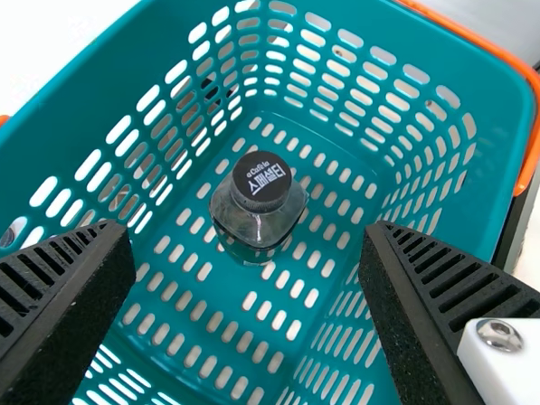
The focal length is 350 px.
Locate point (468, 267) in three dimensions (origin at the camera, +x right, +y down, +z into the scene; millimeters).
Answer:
(50, 16, 88)

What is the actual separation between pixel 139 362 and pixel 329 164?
0.29 metres

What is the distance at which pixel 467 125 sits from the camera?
291mm

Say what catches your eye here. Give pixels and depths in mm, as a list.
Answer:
- black-capped bottle [260,205]: 225 mm

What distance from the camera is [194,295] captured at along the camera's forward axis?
0.36 m

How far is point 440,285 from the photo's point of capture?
0.278ft

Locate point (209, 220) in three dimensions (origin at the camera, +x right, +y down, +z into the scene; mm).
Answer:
(-66, 19, 385)

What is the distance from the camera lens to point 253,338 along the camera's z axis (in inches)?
13.74

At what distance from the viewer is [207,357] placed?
1.114ft

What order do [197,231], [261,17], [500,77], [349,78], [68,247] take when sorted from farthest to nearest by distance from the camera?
[197,231] → [349,78] → [261,17] → [500,77] → [68,247]

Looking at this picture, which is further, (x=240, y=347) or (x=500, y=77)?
(x=240, y=347)

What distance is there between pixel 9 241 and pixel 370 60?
1.053 ft

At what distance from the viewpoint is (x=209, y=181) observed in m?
0.40

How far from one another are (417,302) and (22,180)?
219 millimetres

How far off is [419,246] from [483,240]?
0.11m

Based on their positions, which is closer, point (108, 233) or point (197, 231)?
point (108, 233)

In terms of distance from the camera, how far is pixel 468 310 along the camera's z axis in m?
0.08

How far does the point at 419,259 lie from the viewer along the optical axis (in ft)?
0.31
